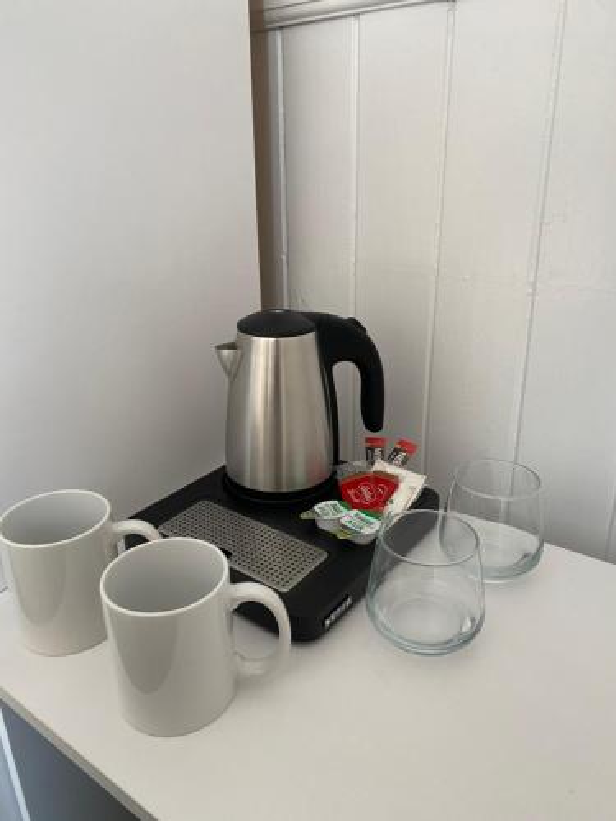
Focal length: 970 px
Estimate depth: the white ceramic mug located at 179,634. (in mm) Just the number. 664
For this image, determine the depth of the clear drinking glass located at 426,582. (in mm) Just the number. 798
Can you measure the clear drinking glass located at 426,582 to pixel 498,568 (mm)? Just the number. 76
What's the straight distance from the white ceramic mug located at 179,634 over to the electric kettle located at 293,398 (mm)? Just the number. 259
